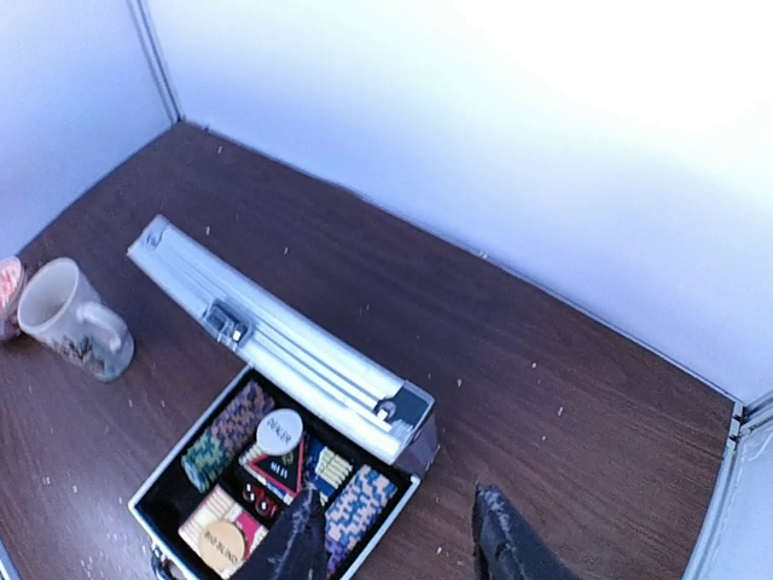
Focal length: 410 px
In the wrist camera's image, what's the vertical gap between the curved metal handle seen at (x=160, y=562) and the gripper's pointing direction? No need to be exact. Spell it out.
Down twenty-seven centimetres.
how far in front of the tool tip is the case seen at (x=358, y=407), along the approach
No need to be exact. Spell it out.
Seven centimetres.
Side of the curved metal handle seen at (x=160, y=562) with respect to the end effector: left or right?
Left.
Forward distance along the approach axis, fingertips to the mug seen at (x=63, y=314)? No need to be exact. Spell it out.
Twenty-one centimetres.
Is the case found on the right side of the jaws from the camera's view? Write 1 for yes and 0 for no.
0
